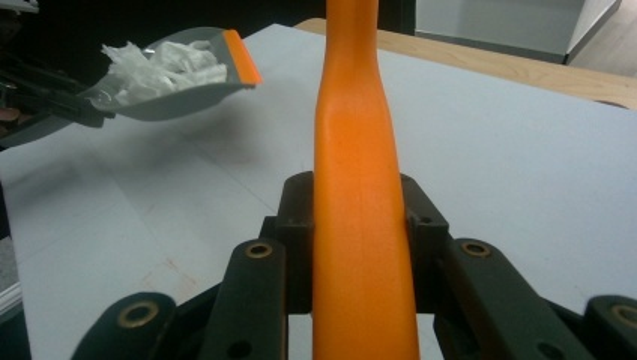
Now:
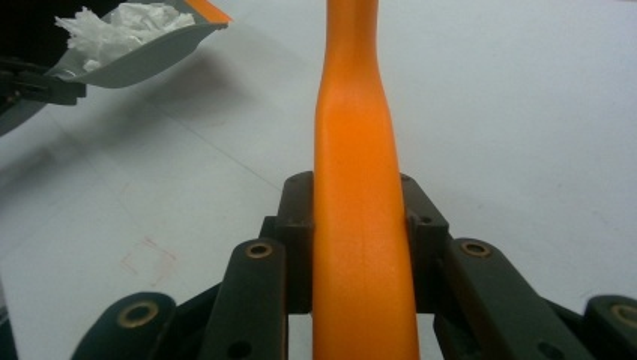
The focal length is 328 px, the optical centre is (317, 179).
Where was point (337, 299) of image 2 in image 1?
moved
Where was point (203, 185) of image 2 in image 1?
[226, 217]
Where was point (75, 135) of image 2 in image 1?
[103, 154]
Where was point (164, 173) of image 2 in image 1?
[189, 201]
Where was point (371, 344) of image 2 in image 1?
moved
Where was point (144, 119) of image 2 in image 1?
[172, 148]
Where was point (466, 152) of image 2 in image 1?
[466, 216]
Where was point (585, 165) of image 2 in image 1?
[566, 240]
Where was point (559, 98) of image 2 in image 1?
[546, 179]
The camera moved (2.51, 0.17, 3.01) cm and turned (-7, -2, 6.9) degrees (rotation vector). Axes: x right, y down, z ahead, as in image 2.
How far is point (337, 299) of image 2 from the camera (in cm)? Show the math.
Match in image 1: it moved, so can't triangulate
Depth ≈ 7.0 cm
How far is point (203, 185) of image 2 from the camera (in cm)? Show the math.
Match in image 1: (226, 217)
Lens distortion: small
Without the rotation = (226, 217) rotated by (7, 2, -6.9) degrees = (242, 186)
Shift in x = 242 - 203 = 39 px
Pixels from centre = 242 - 317 = -75 px
Depth = (focal length · move right - pixels from centre · move ahead) / shift = (328 · 2.51 - (-75) · 3.01) / 39 = (823.28 - (-225.75)) / 39 = 1049.03 / 39 = 26.9 cm
